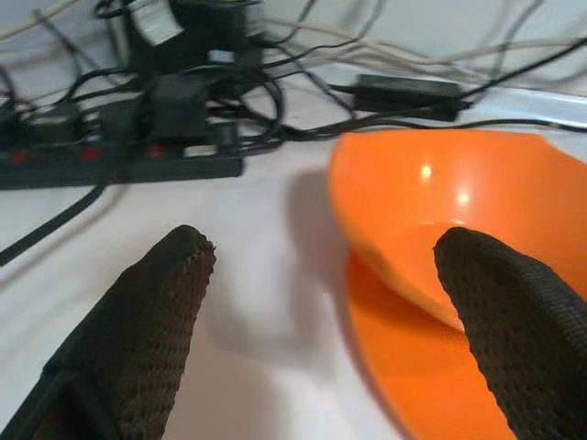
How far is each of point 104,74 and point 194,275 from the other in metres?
0.443

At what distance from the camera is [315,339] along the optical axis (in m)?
0.198

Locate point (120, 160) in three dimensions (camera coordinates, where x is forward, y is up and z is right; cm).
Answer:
(30.5, 5.1, -14.8)

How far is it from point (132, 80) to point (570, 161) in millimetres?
473

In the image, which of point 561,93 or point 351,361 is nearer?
point 351,361

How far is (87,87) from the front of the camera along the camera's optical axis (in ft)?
1.445

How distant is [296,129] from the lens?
15.36 inches

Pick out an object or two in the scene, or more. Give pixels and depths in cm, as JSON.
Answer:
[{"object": "black power strip", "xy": [120, 165], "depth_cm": 30.4}]

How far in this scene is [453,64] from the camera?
18.04 inches

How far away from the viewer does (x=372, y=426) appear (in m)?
0.163

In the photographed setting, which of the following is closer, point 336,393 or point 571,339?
point 571,339

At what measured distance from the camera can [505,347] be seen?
72 mm

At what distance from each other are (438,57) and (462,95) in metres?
0.066

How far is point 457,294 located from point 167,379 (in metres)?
0.070

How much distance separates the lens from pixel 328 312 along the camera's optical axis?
0.697 feet

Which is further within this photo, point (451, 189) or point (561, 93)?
point (561, 93)

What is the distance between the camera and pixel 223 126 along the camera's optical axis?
1.120 ft

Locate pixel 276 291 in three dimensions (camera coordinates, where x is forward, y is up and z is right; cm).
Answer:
(22.5, -4.3, -1.3)
